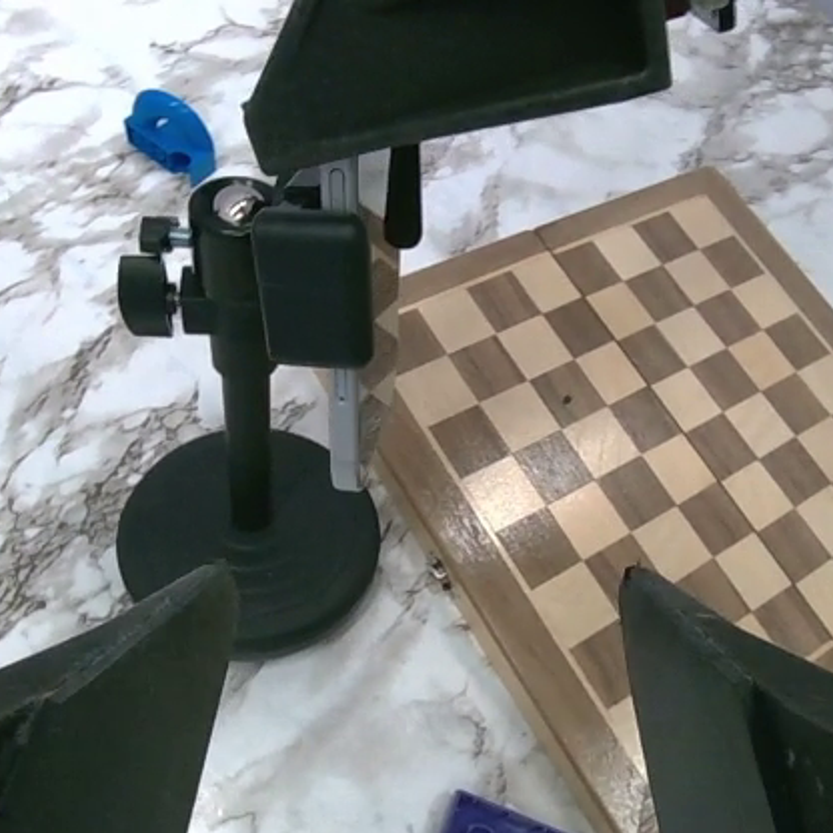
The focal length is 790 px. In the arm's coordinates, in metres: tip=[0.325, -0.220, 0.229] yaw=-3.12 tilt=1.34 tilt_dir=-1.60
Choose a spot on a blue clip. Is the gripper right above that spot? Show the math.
Blue clip: pixel (167, 131)
Spot straight below the gripper: (354, 750)
Error right in the picture ≈ -0.121 m
Error up in the picture ≈ 0.315 m
Picture right, in the arm's axes = (cos(yaw), sin(yaw)) = (cos(-3.12), sin(-3.12)) = (-1.000, -0.022)
Picture up, in the arm's axes = (-sin(yaw), cos(yaw)) = (0.022, -1.000)
Move = error right · picture right + error up · picture up = -0.121 · (-1.000, -0.022) + 0.315 · (0.022, -1.000) = (0.128, -0.312) m
New position = tip + move = (0.325, -0.220) + (0.128, -0.312) = (0.453, -0.532) m
Length of the move = √(0.128² + (-0.312)²) = 0.337 m
Lined up (within 0.02 m)? 0.337 ≥ 0.02, so no
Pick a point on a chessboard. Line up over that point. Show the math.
Chessboard: pixel (629, 385)
Spot straight below the gripper: (354, 750)
Error right in the picture ≈ 0.131 m
Error up in the picture ≈ 0.180 m
Picture right, in the arm's axes = (cos(yaw), sin(yaw)) = (cos(-3.12), sin(-3.12)) = (-1.000, -0.022)
Picture up, in the arm's axes = (-sin(yaw), cos(yaw)) = (0.022, -1.000)
Move = error right · picture right + error up · picture up = 0.131 · (-1.000, -0.022) + 0.180 · (0.022, -1.000) = (-0.127, -0.183) m
New position = tip + move = (0.325, -0.220) + (-0.127, -0.183) = (0.198, -0.403) m
Length of the move = √((-0.127)² + (-0.183)²) = 0.223 m
Lined up already (within 0.02 m)? 0.223 ≥ 0.02, so no
